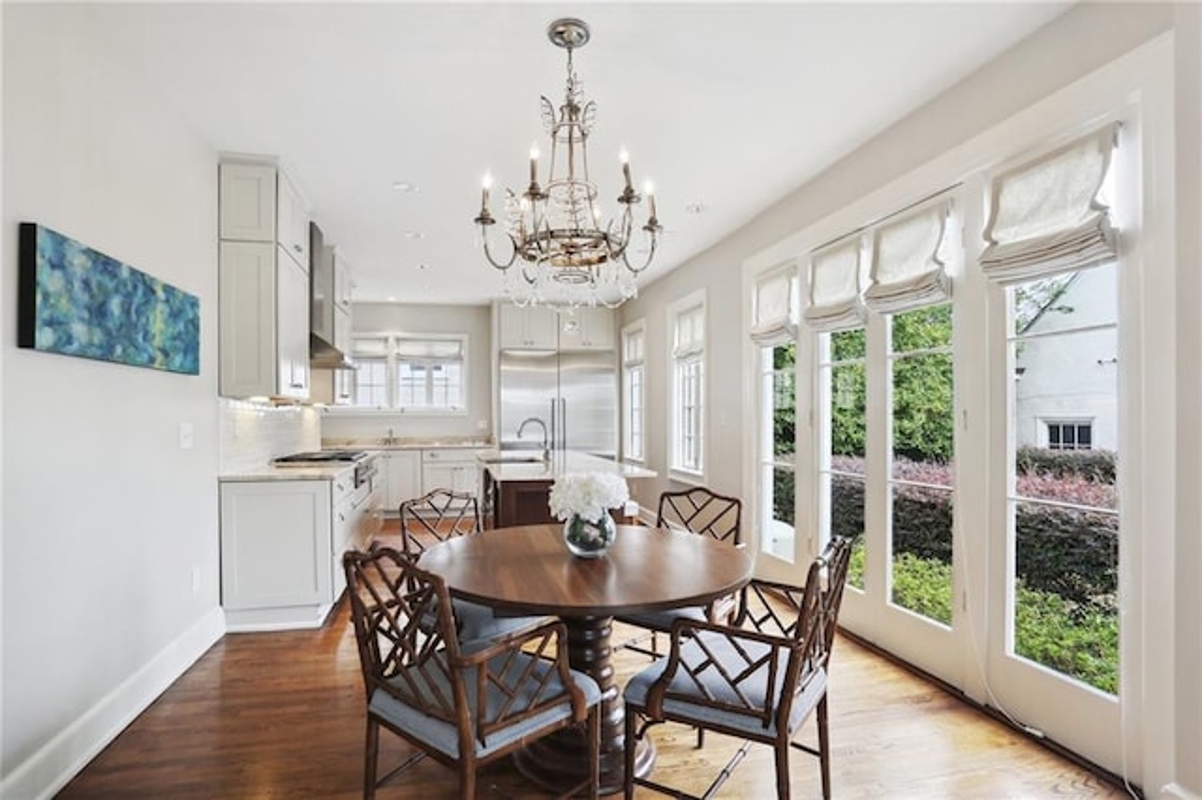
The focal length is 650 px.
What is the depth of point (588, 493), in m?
2.244
